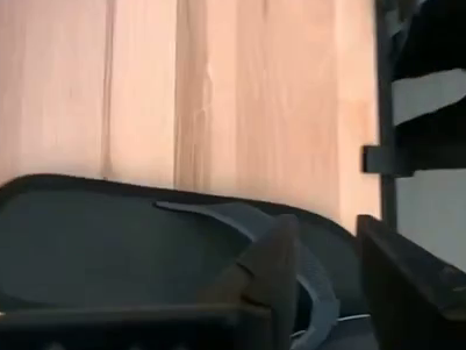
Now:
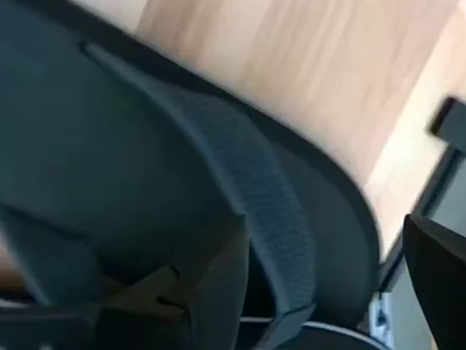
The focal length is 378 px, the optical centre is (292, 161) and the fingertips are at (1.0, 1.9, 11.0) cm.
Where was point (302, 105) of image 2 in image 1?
[279, 188]
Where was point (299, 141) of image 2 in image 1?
[289, 209]
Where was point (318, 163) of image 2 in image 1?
[307, 218]
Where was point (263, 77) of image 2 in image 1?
[248, 181]
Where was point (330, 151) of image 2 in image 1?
[309, 208]
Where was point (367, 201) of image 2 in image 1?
[345, 228]
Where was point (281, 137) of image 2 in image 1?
[277, 212]
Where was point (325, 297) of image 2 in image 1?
[346, 297]
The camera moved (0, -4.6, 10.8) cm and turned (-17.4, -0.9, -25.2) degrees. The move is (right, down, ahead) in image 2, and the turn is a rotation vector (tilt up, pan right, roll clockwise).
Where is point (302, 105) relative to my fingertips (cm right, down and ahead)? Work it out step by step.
In image 1: (279, 188)
Lens distortion: small
Corrected for the turn = (279, 188) rotated by (17.4, 0.9, 25.2) degrees = (299, 68)
Disparity in y = 68 - 105 = -37 px
Pixels from centre = 68 - 161 = -93 px
Depth = (focal length · move down - pixels from centre · move ahead) / disparity = (378 · (-4.6) - (-93) · 10.8) / (-37) = (-1738.8 - (-1004.4)) / (-37) = -734.4 / (-37) = 19.8 cm
Right of the camera = (x - centre x) · depth / focal length = (302 - 292) · 19.8 / 378 = 0.5 cm
Down from the camera = (y - centre y) · depth / focal length = (105 - 161) · 19.8 / 378 = -2.9 cm
From the fingertips = (right, down, depth) - fingertips = (0.5, -2.9, 19.8) - (1.0, 1.9, 11.0) = (-0.5, -4.8, 8.8) cm
Between the fingers? no
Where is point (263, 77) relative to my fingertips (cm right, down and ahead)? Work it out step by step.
In image 1: (248, 181)
Lens distortion: small
Corrected for the turn = (248, 181) rotated by (17.4, 0.9, 25.2) degrees = (273, 48)
Disparity in y = 48 - 77 = -29 px
Pixels from centre = 48 - 161 = -113 px
Depth = (focal length · move down - pixels from centre · move ahead) / disparity = (378 · (-4.6) - (-113) · 10.8) / (-29) = (-1738.8 - (-1220.4)) / (-29) = -518.4 / (-29) = 17.9 cm
Right of the camera = (x - centre x) · depth / focal length = (263 - 292) · 17.9 / 378 = -1.4 cm
Down from the camera = (y - centre y) · depth / focal length = (77 - 161) · 17.9 / 378 = -4.0 cm
From the fingertips = (right, down, depth) - fingertips = (-1.4, -4.0, 17.9) - (1.0, 1.9, 11.0) = (-2.4, -5.9, 6.9) cm
Between the fingers? no
